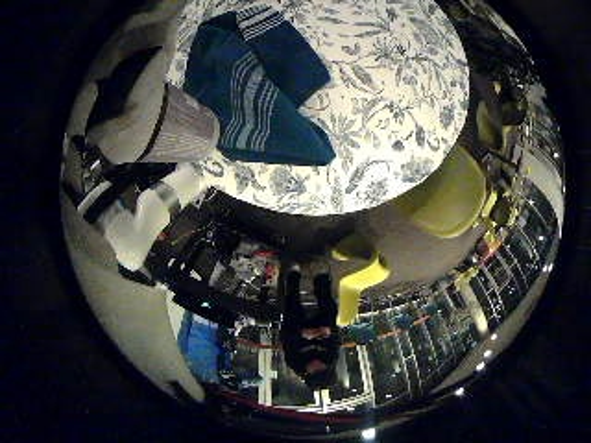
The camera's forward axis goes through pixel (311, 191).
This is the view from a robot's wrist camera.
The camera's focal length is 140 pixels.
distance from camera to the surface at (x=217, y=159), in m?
About 0.280 m.
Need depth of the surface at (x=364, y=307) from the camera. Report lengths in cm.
Close to 234.1 cm.
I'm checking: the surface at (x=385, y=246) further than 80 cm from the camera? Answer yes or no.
yes
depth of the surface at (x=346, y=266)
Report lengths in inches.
Roughly 72.3 in from the viewpoint.
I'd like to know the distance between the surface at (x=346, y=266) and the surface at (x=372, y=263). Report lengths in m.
My estimate is 0.945 m.
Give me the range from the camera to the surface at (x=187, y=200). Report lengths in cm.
Its depth is about 29.3 cm.
